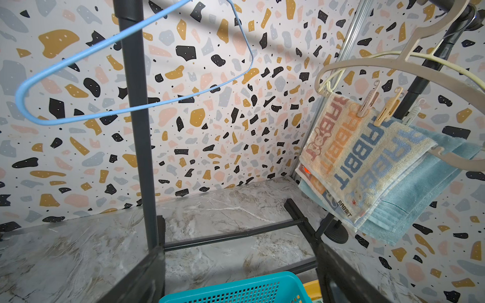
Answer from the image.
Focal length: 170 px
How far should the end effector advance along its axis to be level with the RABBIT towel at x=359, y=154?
It's 30.4 cm.
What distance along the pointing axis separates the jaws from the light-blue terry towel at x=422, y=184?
22.1 cm forward.
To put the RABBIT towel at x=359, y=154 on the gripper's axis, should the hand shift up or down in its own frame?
The gripper should go down.
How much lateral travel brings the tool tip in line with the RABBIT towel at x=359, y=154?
Probably 28.9 cm to the right.
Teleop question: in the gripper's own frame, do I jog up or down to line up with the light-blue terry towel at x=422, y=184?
Shift down.
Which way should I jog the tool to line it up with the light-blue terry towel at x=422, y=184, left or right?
My answer: right.
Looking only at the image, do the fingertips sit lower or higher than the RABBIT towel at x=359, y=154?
The fingertips are lower in the image.
